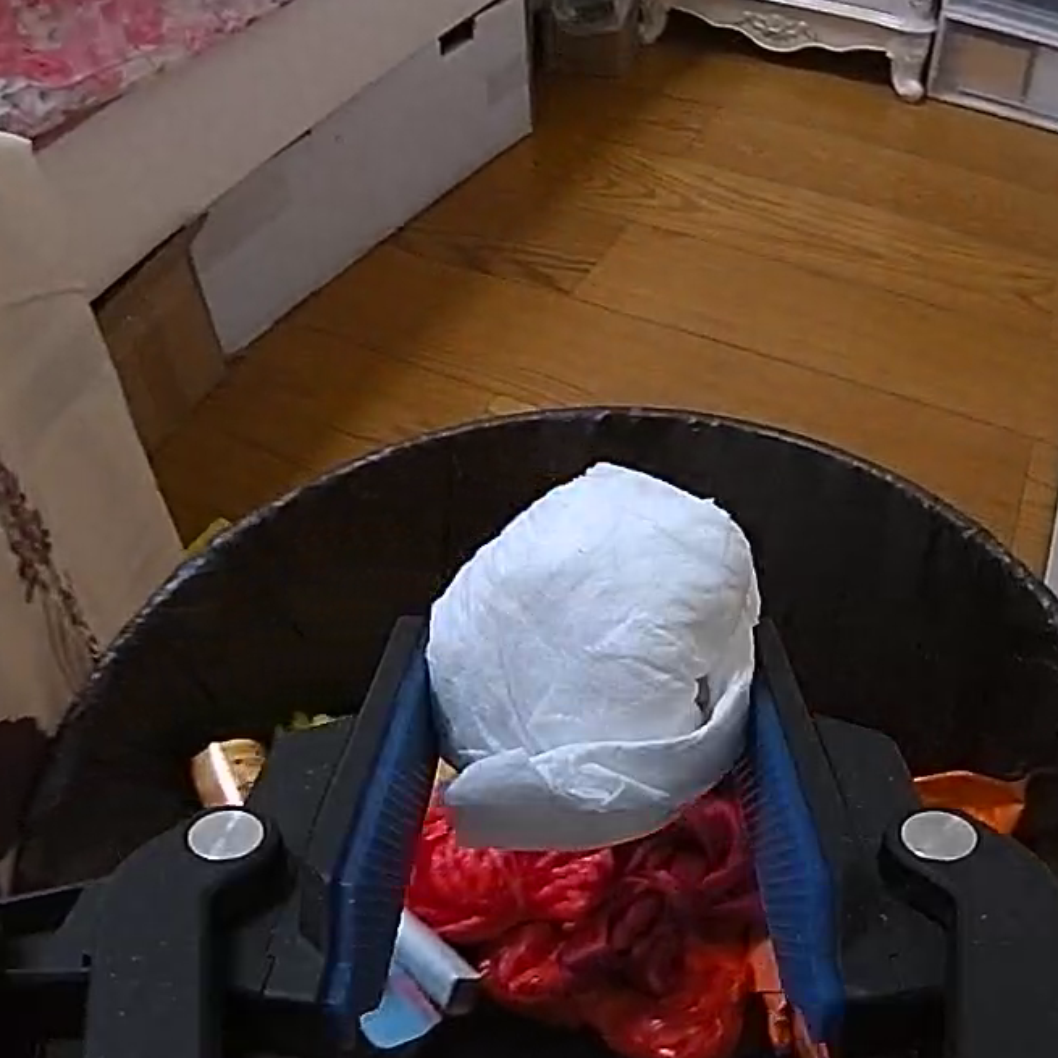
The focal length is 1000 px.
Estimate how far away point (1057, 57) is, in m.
1.48
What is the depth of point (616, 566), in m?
0.10
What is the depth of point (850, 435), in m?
1.06
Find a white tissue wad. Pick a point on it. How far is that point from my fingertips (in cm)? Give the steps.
Where the fingertips would meet: pixel (597, 678), depth ≈ 12.9 cm
White tissue wad: pixel (588, 654), depth ≈ 9.7 cm
Forward = object depth − fingertip depth = 9.7 − 12.9 = -3.2 cm
Right of the fingertips ≈ -0.1 cm
Down from the fingertips ≈ -1.2 cm
Total distance = √(forward² + right² + down²) = √((-3.2)² + (-0.1)² + (-1.2)²) = 3.4 cm
